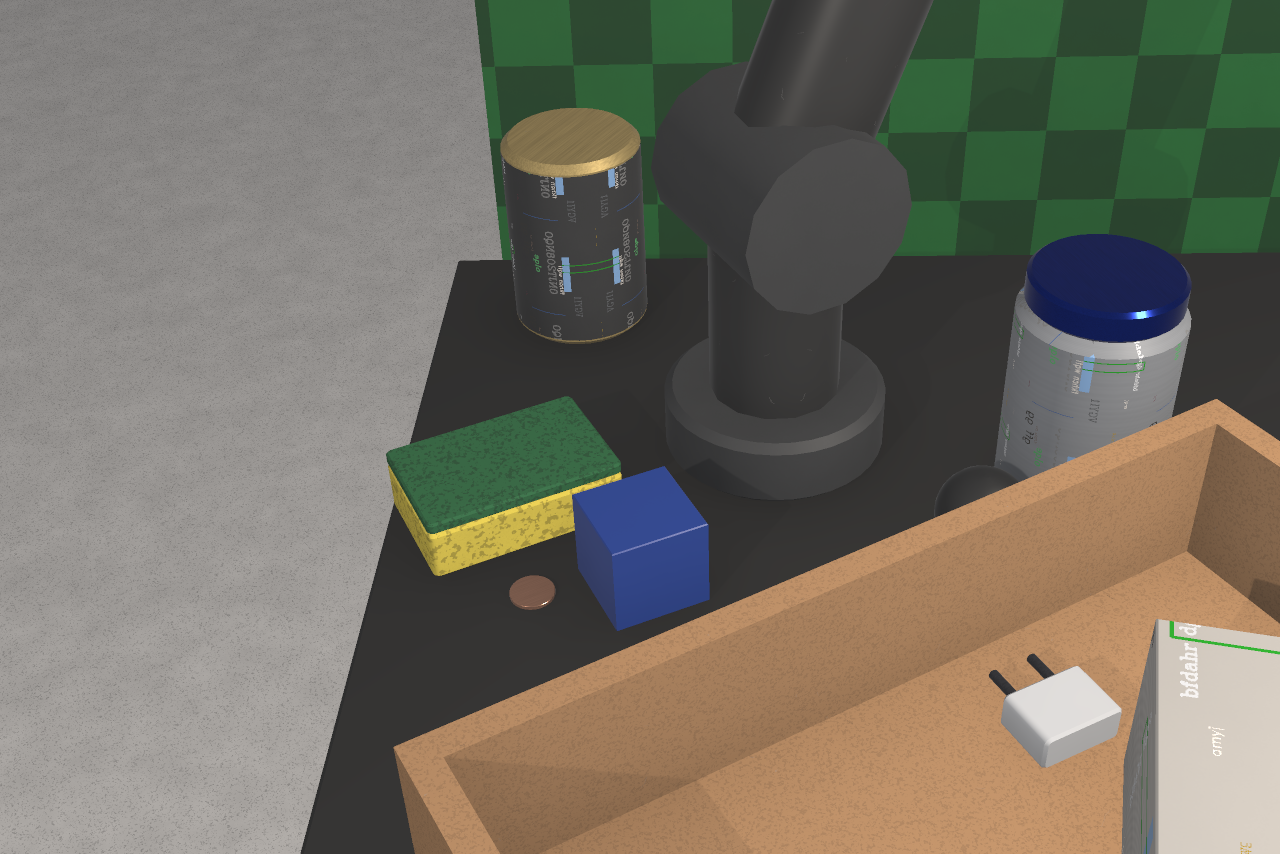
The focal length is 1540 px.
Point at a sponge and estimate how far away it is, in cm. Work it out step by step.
Pixel: (498, 483)
Edges: (402, 517), (609, 448)
Size in pixels = √((609 - 402)² + (517 - 448)²) = 218 px
True size ≈ 10.1 cm
Depth = focal length × true size / size in pixels = 1540 × 10.1 / 218 = 71.3 cm
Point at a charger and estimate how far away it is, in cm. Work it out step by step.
Pixel: (1057, 713)
Edges: (1004, 725), (1096, 684)
Size in pixels = √((1096 - 1004)² + (725 - 684)²) = 101 px
True size ≈ 4.0 cm
Depth = focal length × true size / size in pixels = 1540 × 4.0 / 101 = 61.0 cm
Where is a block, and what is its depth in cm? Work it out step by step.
Pixel: (641, 547)
Edges: (621, 480), (665, 614)
Size in pixels = √((665 - 621)² + (614 - 480)²) = 141 px
True size ≈ 6.2 cm
Depth = focal length × true size / size in pixels = 1540 × 6.2 / 141 = 67.7 cm
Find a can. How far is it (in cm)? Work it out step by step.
Pixel: (576, 224)
Edges: (568, 108), (579, 343)
Size in pixels = √((579 - 568)² + (343 - 108)²) = 235 px
True size ≈ 12.7 cm
Depth = focal length × true size / size in pixels = 1540 × 12.7 / 235 = 83.2 cm
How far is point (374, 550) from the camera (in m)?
2.056
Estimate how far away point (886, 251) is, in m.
0.680
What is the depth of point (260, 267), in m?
2.653
